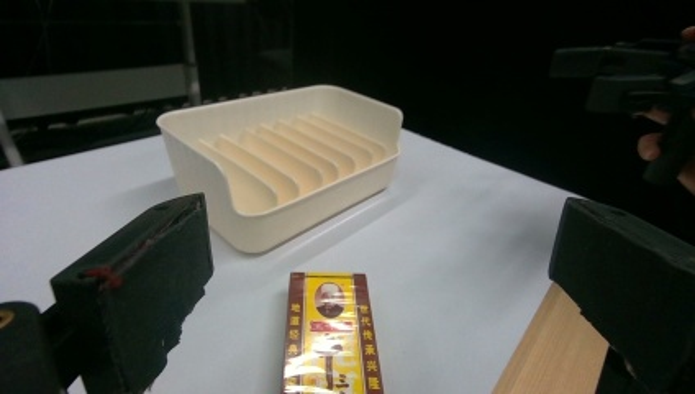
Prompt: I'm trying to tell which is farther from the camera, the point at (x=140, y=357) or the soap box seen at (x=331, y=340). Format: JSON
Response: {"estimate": "soap box seen at (x=331, y=340)"}

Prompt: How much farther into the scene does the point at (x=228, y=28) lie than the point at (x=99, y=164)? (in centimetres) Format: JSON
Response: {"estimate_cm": 183.1}

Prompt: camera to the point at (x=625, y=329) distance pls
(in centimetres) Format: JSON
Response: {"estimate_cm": 6.9}

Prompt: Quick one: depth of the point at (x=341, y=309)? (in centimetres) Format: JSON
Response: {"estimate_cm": 24.8}

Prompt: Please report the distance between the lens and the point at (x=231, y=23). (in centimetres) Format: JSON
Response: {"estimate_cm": 224.5}

